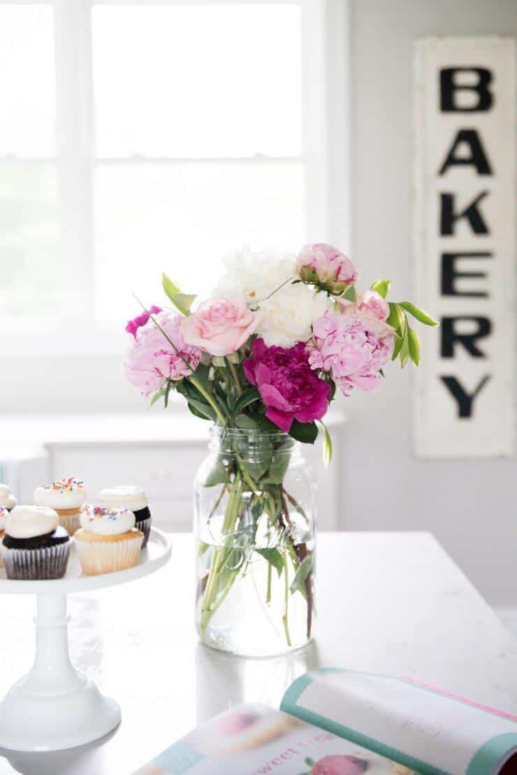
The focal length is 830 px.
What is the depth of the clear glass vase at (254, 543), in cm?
101.0
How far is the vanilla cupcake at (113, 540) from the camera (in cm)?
89.6
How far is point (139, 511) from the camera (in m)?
1.006
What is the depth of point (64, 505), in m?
1.008
